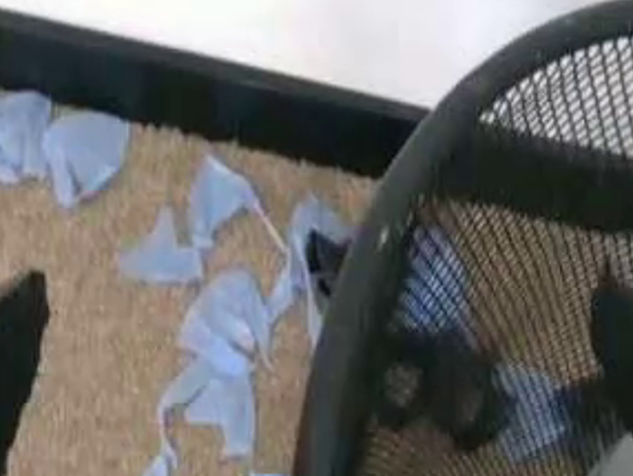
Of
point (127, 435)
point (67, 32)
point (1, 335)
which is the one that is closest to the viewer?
point (1, 335)

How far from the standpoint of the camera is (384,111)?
0.464 m

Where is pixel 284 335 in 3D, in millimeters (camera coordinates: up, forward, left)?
(-44, 429, 19)

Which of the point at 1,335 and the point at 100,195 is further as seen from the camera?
the point at 100,195

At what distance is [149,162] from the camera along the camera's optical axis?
1.533ft

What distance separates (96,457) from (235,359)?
8.9cm

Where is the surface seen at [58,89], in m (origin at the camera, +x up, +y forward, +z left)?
(0.073, 0.466, 0.169)

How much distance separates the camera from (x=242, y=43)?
1.459 ft

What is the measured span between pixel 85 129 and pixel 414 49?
0.697 feet

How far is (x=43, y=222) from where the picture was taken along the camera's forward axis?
434mm

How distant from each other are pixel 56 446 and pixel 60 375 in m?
0.032

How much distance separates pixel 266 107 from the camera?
1.527 feet

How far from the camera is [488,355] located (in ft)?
1.457

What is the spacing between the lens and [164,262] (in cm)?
43.6

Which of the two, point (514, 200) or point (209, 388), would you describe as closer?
point (209, 388)

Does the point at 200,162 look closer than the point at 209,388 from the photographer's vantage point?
No

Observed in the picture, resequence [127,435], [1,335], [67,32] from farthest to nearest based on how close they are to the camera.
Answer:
[67,32]
[127,435]
[1,335]

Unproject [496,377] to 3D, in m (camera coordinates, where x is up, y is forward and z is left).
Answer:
(-0.063, 0.440, -0.108)

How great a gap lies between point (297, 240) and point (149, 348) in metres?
0.108

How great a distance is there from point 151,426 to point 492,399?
0.655ft

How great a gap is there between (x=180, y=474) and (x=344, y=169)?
19.2cm

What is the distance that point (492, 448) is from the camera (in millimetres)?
421

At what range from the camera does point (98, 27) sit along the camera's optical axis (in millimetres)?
447
